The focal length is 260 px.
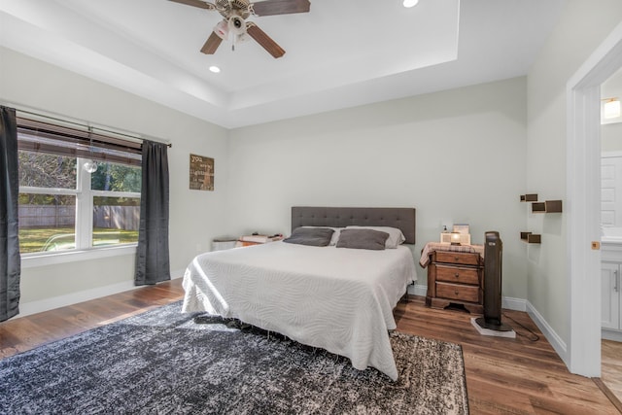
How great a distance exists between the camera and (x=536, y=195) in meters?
2.58

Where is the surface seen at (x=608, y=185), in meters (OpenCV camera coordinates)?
(3.01, -0.23, 2.63)

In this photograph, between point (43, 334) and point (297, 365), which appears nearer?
point (297, 365)

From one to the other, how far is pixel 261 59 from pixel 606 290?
13.8 ft

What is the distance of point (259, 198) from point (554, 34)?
4.22 meters

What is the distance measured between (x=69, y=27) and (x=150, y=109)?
4.55ft

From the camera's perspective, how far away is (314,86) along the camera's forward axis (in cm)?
347

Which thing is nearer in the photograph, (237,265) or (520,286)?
(237,265)

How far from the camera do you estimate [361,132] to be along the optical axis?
3896mm

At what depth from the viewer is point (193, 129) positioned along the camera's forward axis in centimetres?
448

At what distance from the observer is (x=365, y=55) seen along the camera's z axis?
3150mm

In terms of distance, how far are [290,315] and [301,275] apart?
1.10 feet

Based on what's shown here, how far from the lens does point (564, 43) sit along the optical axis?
80.4 inches

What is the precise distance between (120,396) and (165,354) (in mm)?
454

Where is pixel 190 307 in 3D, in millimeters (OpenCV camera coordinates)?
(-1224, 1021, 2654)

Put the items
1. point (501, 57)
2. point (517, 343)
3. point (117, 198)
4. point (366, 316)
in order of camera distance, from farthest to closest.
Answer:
point (117, 198), point (501, 57), point (517, 343), point (366, 316)

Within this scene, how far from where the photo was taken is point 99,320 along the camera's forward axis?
2666 millimetres

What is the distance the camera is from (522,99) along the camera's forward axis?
3008mm

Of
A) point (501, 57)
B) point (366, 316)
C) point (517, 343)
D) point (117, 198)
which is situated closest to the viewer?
point (366, 316)

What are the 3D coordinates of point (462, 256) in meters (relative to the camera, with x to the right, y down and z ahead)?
(1.67, 0.54, 2.88)

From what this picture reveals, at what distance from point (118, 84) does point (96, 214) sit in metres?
1.70

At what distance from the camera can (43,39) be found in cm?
245

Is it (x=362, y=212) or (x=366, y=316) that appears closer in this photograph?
(x=366, y=316)
